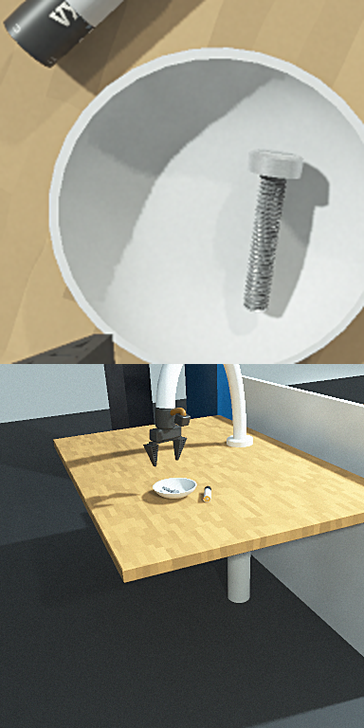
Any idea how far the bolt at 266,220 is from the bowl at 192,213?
3.2cm

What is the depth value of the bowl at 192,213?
18.9cm

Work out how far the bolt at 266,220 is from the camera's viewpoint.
17.0cm

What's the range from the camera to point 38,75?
19.2cm

